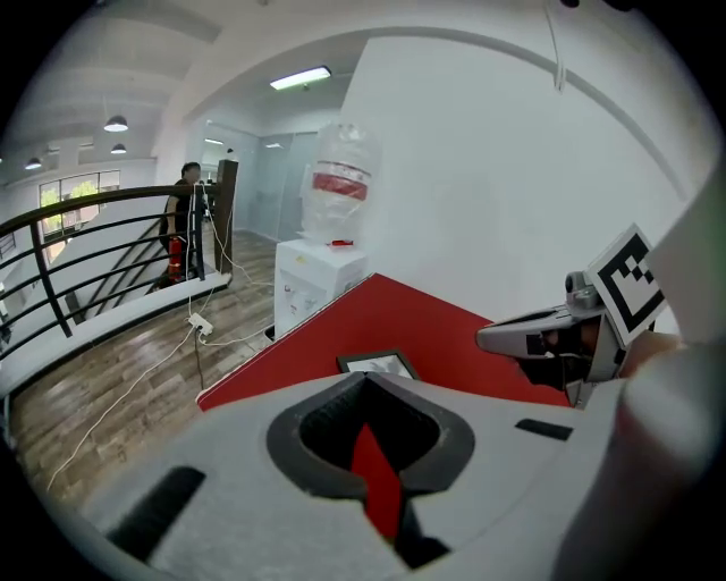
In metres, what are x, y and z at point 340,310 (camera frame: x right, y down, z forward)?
(-0.064, 0.060, 0.488)

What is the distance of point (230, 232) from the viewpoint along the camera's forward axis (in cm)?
146.6

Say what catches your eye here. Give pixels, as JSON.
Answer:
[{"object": "person", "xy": [183, 216]}]

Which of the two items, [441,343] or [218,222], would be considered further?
[218,222]

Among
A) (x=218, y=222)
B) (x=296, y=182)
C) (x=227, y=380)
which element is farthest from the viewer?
(x=296, y=182)

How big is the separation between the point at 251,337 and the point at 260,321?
20.6 cm

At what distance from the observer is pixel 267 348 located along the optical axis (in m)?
0.30

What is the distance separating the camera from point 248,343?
1.11 m

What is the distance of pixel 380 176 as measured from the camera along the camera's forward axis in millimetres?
703

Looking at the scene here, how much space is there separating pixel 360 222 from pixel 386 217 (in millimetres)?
188

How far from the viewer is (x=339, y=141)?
1.478 ft

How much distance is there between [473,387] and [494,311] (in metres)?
0.52

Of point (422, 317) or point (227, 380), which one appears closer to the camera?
point (227, 380)

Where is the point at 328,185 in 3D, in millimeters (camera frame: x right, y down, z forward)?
(-115, -347, 511)

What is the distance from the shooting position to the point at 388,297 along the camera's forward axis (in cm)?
63.9

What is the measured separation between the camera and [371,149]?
0.49m

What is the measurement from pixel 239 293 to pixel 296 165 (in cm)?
289.1

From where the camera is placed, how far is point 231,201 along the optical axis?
134.0cm
